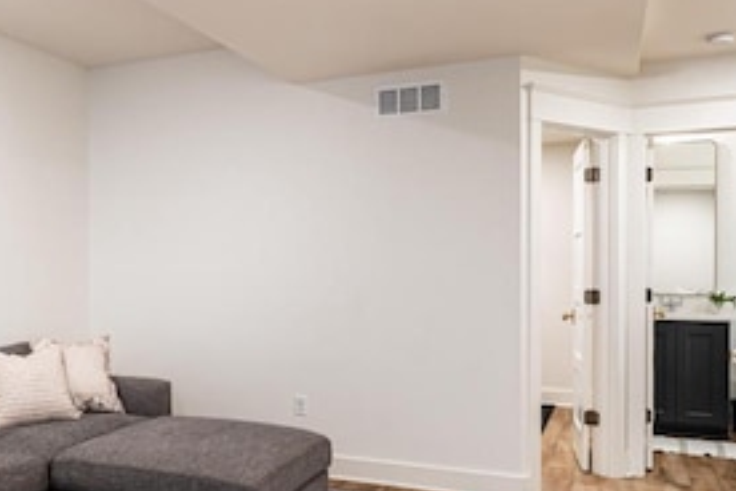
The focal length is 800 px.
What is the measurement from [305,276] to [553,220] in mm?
3563

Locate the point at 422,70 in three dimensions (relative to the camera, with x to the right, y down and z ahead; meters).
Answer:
(0.25, -0.94, 4.54)

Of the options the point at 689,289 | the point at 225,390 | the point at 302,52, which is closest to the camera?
the point at 302,52

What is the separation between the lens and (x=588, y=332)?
5246mm

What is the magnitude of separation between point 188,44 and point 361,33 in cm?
134

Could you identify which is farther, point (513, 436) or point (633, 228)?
point (633, 228)

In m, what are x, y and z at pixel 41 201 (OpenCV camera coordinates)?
(-1.98, -0.27, 4.54)

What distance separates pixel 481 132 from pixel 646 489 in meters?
2.17

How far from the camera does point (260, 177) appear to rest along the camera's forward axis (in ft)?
15.5

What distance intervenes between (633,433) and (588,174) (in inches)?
60.9

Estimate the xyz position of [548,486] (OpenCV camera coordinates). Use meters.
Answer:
(0.95, 1.35, 4.72)

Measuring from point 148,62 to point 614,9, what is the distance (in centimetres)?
269

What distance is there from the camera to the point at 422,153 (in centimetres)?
452

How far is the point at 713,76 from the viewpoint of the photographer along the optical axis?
5.15 metres

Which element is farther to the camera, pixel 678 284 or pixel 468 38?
pixel 678 284

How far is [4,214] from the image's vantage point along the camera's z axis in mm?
4211

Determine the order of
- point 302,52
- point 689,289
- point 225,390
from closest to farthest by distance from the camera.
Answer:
point 302,52
point 225,390
point 689,289

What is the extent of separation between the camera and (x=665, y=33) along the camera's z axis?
184 inches

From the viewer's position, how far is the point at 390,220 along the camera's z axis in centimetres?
455

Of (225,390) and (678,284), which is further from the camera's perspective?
(678,284)

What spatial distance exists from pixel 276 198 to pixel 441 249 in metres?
0.99

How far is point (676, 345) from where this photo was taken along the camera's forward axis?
623cm

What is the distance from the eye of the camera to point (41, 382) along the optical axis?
3666 millimetres
